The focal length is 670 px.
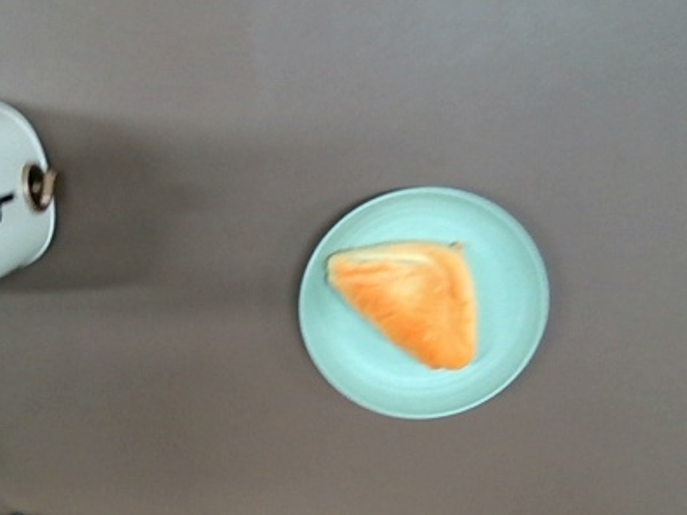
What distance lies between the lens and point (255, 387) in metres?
0.592

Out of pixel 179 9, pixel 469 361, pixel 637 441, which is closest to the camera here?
pixel 179 9

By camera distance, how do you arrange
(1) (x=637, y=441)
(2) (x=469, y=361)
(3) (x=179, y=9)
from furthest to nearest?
(1) (x=637, y=441)
(2) (x=469, y=361)
(3) (x=179, y=9)

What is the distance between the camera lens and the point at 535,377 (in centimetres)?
58.6

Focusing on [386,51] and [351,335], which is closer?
[386,51]

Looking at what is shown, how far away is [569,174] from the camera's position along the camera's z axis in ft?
1.770

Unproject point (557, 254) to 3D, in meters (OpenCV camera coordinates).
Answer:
(0.174, -0.002, 0.557)

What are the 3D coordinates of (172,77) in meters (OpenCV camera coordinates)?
(-0.134, -0.140, 0.523)

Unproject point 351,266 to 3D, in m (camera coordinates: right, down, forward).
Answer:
(0.006, 0.008, 0.531)

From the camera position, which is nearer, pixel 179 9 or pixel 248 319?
pixel 179 9

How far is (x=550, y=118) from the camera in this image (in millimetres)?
529

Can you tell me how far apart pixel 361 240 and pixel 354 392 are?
0.436ft

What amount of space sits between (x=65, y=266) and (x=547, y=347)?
0.421 meters

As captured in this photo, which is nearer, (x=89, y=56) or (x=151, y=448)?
(x=89, y=56)

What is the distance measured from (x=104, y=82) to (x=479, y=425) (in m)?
0.431

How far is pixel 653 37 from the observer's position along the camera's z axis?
0.513 meters

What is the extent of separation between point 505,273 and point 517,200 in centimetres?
5.9

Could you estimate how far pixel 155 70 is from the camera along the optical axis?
522mm

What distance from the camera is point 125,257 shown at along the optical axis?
22.13 inches

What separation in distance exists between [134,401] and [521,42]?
1.458 feet

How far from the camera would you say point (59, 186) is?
0.546m

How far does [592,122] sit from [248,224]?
281mm

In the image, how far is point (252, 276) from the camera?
0.565 m
